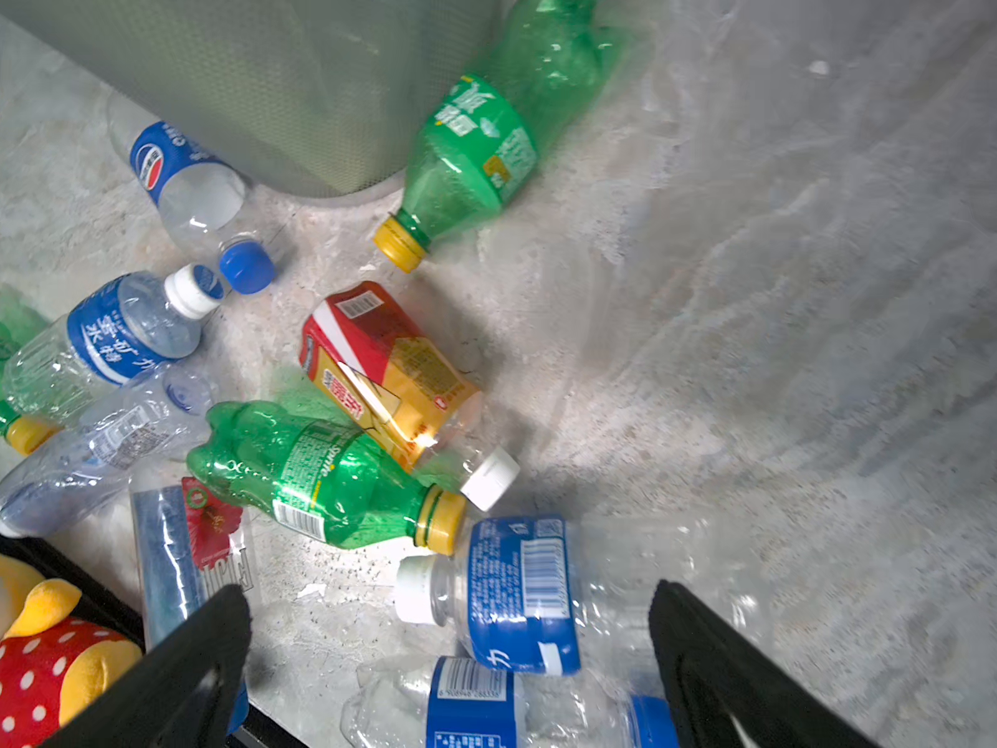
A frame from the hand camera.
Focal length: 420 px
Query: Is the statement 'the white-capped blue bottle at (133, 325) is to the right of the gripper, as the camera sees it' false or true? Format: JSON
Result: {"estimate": "false"}
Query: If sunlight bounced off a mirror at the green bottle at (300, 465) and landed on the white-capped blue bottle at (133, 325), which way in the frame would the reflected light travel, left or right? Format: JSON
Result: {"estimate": "left"}
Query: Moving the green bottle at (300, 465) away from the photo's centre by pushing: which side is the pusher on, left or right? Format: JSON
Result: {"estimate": "right"}
